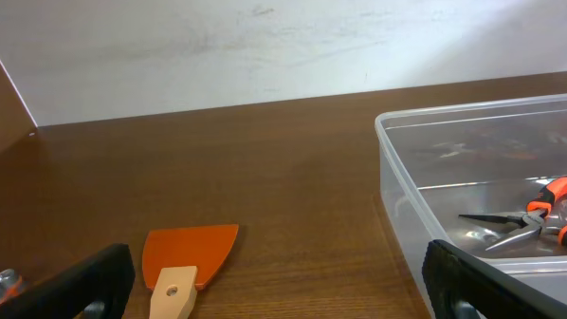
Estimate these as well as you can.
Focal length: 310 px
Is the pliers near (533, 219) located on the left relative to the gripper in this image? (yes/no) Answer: No.
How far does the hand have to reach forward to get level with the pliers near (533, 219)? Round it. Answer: 6 in.
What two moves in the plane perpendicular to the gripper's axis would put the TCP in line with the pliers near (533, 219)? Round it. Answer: 9 in to the right / 4 in down.
